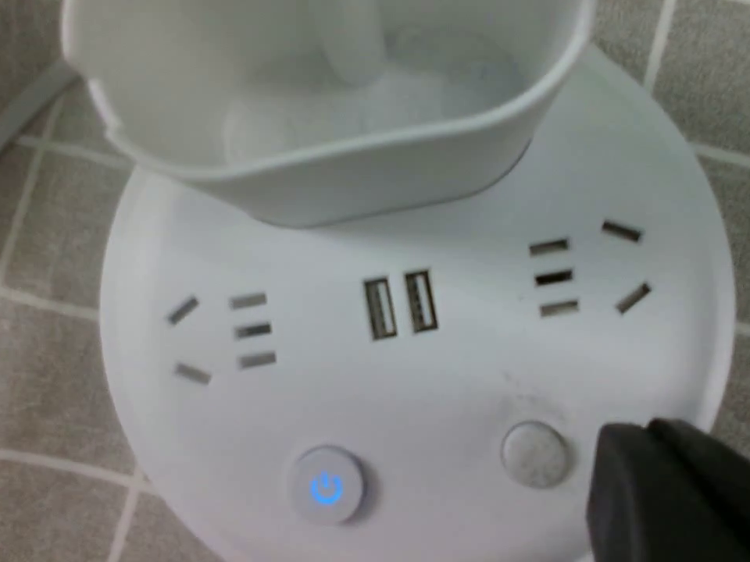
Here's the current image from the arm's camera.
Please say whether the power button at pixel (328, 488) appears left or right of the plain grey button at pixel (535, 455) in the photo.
left

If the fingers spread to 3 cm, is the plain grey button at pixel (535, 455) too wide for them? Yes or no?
no

